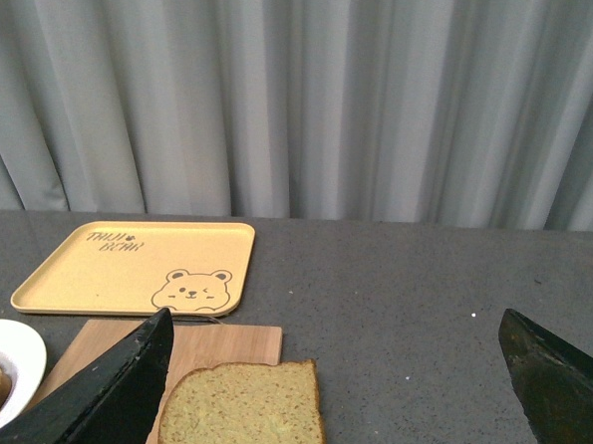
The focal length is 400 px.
Relative to the camera, the point at (204, 423) sits at a depth of 34.9 centimeters.
Of the point at (283, 328) and the point at (584, 23), the one nearer the lens is the point at (283, 328).
Looking through the camera, the tray at (137, 269) is about 58.4 centimeters away.
Looking through the camera, the point at (181, 215) is about 73.4 centimeters away.
As for the point at (208, 247) and the point at (261, 303), the farther away is the point at (208, 247).
The camera sees the point at (111, 422) at a depth of 7.1 centimeters.
